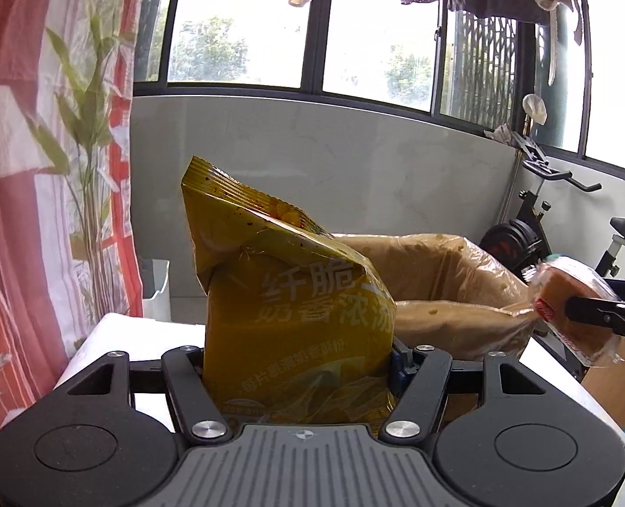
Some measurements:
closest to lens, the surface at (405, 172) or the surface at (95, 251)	surface at (95, 251)
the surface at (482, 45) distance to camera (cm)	169
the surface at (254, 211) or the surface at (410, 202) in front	surface at (254, 211)
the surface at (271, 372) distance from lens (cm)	9
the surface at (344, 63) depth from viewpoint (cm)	151
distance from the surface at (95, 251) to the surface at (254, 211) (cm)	64
